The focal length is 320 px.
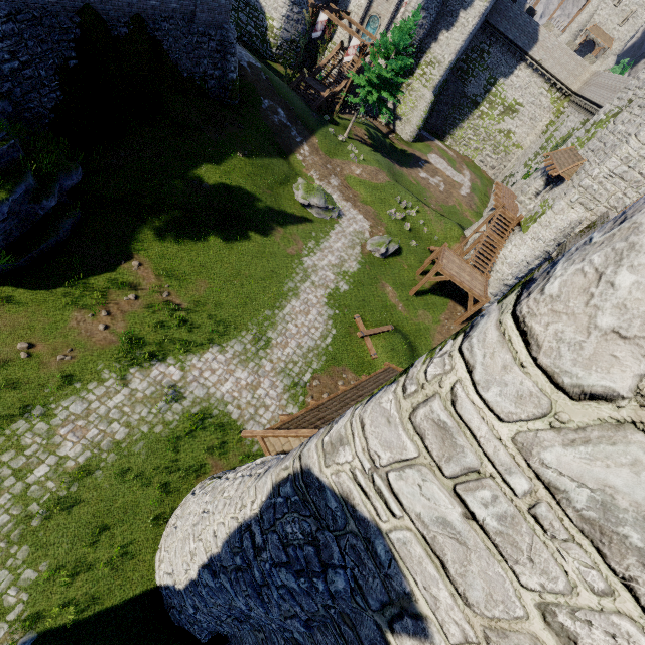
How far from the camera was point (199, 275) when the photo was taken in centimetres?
1616

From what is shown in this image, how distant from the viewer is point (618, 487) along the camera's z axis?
1574 mm

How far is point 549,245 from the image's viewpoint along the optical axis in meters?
22.1

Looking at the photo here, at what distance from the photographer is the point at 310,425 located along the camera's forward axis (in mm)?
8352

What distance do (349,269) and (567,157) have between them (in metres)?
17.9

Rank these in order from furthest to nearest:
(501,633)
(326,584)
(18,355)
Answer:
(18,355) → (326,584) → (501,633)

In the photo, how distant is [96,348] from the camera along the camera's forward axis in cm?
1212

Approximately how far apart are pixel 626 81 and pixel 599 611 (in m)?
45.5

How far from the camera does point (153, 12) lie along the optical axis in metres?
16.5

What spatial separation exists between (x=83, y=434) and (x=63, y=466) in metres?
0.98

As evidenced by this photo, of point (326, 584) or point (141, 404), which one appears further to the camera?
point (141, 404)

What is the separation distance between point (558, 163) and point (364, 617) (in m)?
29.5

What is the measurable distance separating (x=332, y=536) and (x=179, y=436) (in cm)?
978

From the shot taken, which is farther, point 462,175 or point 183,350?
point 462,175

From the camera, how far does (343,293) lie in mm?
20438

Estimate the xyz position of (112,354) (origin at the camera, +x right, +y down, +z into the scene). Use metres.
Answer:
(-7.83, 1.18, 12.02)

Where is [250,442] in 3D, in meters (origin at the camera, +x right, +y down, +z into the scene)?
(-2.84, 4.75, 12.71)

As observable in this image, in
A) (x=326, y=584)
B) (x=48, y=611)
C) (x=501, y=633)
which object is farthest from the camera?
(x=48, y=611)

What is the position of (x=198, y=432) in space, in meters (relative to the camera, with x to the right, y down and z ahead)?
(-4.65, 4.12, 12.05)

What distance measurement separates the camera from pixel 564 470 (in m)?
1.73

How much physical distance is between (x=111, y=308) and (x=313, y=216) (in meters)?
15.3

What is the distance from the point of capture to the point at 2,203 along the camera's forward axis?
10.6 metres

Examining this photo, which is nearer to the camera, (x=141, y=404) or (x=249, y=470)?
(x=249, y=470)
